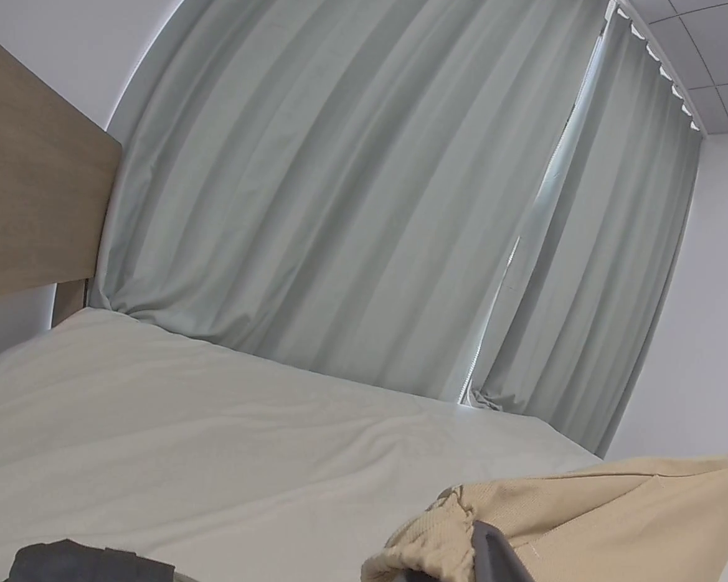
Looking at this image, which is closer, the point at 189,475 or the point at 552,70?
the point at 189,475

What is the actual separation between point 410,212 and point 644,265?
154.9 cm

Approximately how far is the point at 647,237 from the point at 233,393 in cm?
224.9

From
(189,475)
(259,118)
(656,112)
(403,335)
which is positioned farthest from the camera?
(656,112)

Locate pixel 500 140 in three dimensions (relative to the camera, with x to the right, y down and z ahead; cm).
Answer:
(51.7, -64.1, 121.6)

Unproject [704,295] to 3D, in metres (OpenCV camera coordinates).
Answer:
(2.163, -0.094, 1.367)

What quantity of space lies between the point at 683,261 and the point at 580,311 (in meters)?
1.12

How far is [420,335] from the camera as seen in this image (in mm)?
1244

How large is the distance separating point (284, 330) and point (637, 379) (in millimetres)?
2181

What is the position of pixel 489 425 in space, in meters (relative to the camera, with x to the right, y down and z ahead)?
(0.464, 0.508, 1.090)

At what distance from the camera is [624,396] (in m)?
1.61

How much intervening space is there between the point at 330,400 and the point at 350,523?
0.50m

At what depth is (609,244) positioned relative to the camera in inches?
55.93

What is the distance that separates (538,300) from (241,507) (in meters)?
1.38

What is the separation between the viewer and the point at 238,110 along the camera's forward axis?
98.2 cm

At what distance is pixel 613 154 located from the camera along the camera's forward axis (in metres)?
1.35

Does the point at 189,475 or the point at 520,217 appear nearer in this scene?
the point at 189,475

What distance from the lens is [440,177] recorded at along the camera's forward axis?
1168 millimetres

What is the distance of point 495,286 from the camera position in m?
1.30

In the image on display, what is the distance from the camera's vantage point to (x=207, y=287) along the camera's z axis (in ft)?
3.39

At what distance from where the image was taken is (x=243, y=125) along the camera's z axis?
39.24 inches

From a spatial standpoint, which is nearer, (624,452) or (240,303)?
(240,303)

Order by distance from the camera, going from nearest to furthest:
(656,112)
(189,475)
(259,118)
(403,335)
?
(189,475) → (259,118) → (403,335) → (656,112)
